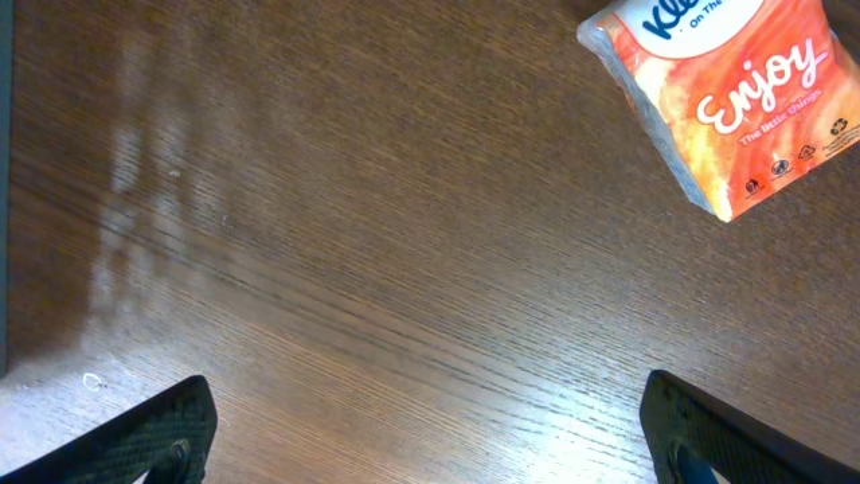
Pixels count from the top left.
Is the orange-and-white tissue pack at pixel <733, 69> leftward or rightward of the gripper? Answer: Pretty sure it's right.
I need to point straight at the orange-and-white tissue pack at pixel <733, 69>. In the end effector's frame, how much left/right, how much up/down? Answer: It's 8.1 cm right and 6.3 cm up.
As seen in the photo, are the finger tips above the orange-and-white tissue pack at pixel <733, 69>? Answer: No.
